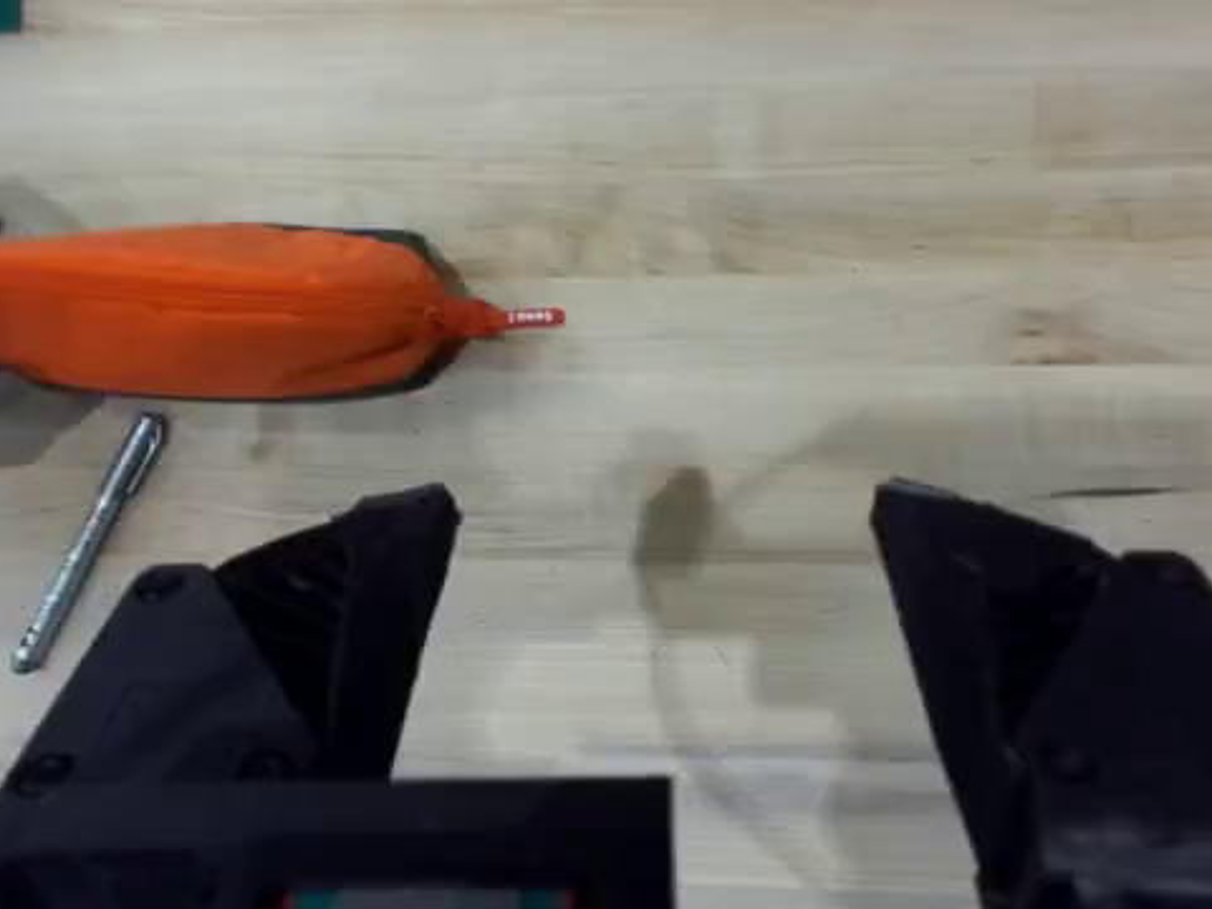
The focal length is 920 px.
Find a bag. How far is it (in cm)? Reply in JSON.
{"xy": [193, 309], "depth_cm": 36.9}
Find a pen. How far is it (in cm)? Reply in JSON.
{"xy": [87, 541], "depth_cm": 45.6}
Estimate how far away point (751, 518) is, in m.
0.427
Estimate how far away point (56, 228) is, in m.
0.479
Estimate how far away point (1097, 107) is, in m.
0.423
